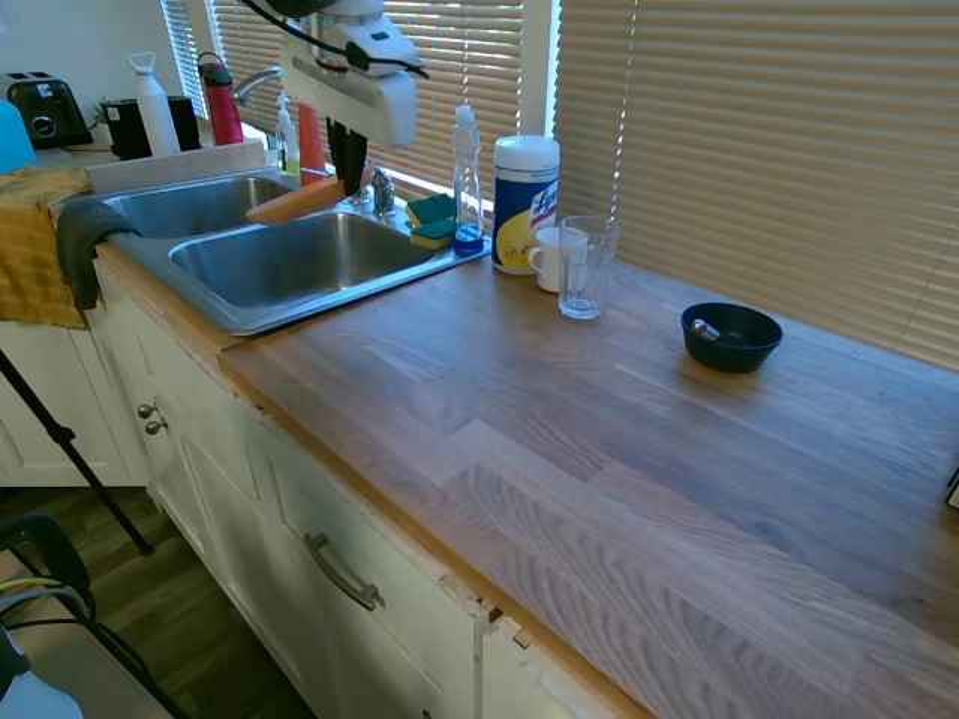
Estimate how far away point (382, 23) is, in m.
0.60
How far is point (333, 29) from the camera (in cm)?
58.5
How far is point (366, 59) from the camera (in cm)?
58.3
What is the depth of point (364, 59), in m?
0.58
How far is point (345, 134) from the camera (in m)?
0.69
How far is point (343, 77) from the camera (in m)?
0.64
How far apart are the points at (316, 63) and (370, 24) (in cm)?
10.0
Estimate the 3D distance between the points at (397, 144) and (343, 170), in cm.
12.2
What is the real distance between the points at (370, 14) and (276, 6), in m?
0.11
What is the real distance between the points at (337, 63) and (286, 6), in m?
0.11
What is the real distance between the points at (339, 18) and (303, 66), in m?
0.12
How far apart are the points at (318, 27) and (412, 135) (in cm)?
13.6
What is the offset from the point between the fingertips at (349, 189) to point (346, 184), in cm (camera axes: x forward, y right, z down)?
-1.8, 0.0, 0.0
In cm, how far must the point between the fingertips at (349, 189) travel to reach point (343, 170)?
3.3
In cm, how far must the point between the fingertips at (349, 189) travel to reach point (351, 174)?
3.4
